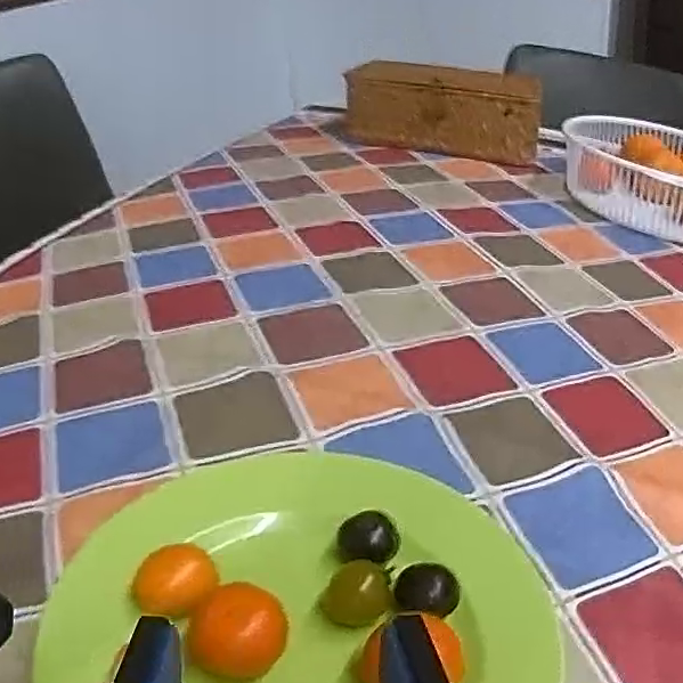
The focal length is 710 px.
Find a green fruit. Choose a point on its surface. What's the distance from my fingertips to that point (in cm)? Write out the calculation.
Where the fingertips would meet: at (285, 640), depth: about 12.9 cm
Green fruit: at (355, 599), depth: about 28.8 cm
Ahead = object depth - fingertip depth = 28.8 - 12.9 = 15.9 cm
Right of the fingertips: about 3.0 cm
Down from the fingertips: about 2.7 cm
Distance = sqrt(ahead^2 + right^2 + down^2) = sqrt(15.9^2 + 3.0^2 + 2.7^2) = 16.4 cm
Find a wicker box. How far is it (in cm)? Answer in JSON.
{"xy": [487, 115], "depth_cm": 78.1}
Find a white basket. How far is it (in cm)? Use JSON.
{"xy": [677, 208], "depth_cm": 60.4}
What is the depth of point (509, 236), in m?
0.628
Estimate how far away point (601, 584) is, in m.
0.313
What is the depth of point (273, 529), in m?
0.341
